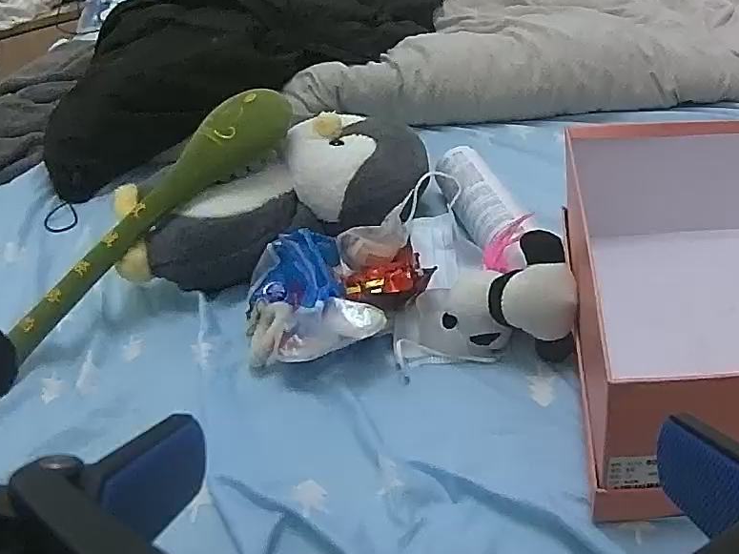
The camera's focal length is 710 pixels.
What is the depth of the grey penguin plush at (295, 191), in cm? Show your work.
Actual span ≈ 31.9 cm
Edge pixels: (120, 271), (419, 136)
Span in the image = sqrt((419 - 120)^2 + (271 - 136)^2) = 328 px
Distance from the camera = focal length * actual span / span in the image = 710 * 31.9 / 328 = 69.1 cm
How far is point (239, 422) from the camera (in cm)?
51.2
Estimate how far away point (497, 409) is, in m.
0.507
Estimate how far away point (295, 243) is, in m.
0.584
